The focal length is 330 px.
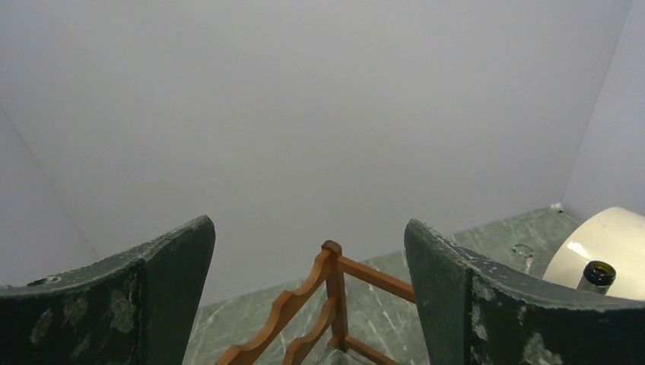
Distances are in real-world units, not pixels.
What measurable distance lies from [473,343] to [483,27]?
719 mm

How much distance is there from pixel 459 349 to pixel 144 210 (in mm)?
658

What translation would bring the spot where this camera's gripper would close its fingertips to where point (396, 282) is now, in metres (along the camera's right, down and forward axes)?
(0.111, 0.119, 0.309)

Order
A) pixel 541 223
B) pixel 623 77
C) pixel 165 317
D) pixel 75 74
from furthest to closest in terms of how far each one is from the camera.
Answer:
pixel 541 223
pixel 623 77
pixel 75 74
pixel 165 317

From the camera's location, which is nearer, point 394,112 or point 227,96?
point 227,96

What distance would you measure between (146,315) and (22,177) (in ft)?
1.850

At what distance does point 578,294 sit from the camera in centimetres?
6.9

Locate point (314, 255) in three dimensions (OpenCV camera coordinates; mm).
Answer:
(-17, 173, 799)

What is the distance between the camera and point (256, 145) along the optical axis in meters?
0.630

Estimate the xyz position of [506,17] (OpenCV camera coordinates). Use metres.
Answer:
(0.367, -0.331, 0.645)

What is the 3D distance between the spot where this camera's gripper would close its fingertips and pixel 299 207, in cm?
57.6

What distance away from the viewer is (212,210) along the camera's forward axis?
26.10 inches

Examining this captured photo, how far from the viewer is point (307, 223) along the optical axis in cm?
74.9

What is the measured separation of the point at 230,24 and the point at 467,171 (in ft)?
2.048

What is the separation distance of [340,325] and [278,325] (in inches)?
8.36

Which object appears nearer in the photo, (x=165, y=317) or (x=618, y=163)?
(x=165, y=317)

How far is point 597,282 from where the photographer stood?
15.23 inches

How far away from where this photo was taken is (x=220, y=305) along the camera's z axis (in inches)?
30.03

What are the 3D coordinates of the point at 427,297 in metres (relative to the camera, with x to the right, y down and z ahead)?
(0.038, 0.040, 0.116)

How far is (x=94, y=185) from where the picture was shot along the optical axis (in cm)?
58.0

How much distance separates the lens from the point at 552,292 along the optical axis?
0.070 metres

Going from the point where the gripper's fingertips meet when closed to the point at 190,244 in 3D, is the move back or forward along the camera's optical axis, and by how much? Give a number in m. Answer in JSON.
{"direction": "back", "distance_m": 0.027}

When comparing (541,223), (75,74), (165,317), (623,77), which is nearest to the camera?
(165,317)

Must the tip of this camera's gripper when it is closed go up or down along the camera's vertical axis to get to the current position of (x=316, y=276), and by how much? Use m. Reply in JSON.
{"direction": "down", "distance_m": 0.118}

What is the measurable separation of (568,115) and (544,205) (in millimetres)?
275

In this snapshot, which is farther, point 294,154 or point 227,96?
point 294,154

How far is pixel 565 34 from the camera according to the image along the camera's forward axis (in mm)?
700
